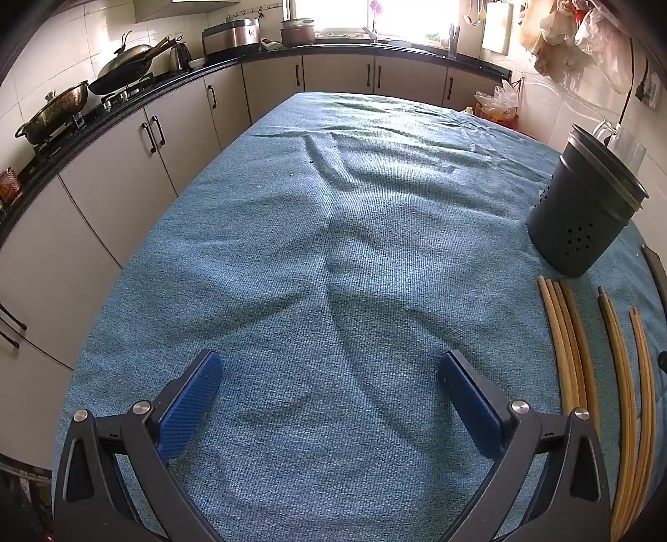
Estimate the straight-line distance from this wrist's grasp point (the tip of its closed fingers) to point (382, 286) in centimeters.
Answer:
4.1

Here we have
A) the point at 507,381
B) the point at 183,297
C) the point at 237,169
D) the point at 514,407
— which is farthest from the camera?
the point at 237,169

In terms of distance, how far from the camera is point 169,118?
69.0cm

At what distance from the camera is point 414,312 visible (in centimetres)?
12.7

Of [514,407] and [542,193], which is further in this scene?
[542,193]

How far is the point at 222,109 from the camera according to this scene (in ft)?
3.272

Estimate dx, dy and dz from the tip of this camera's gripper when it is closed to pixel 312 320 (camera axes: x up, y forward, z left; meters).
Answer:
(0.014, -0.006, 0.009)

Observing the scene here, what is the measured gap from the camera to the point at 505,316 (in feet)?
0.408

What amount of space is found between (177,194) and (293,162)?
0.929 meters

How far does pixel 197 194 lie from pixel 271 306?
13.5cm

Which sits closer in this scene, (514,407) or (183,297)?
(514,407)

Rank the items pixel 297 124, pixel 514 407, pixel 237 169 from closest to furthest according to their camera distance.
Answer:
pixel 514 407, pixel 237 169, pixel 297 124

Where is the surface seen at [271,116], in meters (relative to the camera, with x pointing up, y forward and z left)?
(0.226, 0.301, 0.084)

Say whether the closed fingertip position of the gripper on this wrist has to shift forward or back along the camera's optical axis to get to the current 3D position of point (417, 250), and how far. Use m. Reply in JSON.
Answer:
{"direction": "forward", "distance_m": 0.022}

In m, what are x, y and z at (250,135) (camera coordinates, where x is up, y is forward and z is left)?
(0.169, 0.260, 0.096)

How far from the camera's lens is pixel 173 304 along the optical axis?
4.99 inches

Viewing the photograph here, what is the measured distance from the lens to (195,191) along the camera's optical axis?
0.634ft

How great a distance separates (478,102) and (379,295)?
1272mm

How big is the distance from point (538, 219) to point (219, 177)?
0.902ft

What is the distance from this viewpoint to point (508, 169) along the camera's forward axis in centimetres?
23.2

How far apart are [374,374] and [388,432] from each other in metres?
0.028

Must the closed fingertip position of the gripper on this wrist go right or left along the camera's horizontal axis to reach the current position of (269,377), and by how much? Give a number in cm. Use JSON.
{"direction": "left", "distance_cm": 2.8}

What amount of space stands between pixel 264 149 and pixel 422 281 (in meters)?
0.204

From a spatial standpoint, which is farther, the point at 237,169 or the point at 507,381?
the point at 237,169

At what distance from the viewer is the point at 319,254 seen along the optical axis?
0.150 meters

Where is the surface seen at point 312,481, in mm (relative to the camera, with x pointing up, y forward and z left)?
(-83, 80, 8)

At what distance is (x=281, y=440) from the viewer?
0.297 feet
